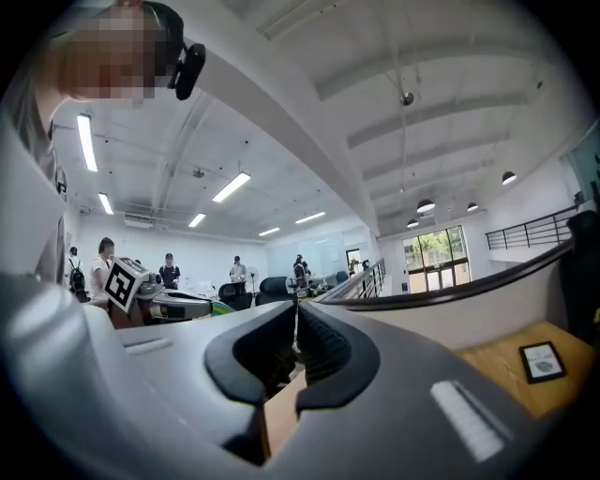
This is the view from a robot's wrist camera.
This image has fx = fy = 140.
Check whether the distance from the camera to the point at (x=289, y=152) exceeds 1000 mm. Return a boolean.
True

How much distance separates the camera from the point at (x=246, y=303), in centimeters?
I'd estimate 144.9 cm.

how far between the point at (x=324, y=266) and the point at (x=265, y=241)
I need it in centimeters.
Approximately 304.6 cm.

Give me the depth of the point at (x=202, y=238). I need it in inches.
The camera is 200.0 in from the point at (x=202, y=238).

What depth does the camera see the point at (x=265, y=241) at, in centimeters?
About 670.0 cm.

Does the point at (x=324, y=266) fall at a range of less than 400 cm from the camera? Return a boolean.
False

